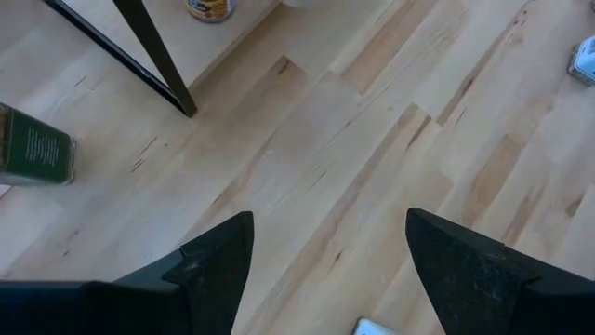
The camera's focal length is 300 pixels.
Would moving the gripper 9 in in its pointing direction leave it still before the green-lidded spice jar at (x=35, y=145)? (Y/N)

N.

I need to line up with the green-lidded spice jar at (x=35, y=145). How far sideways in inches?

7.6 left

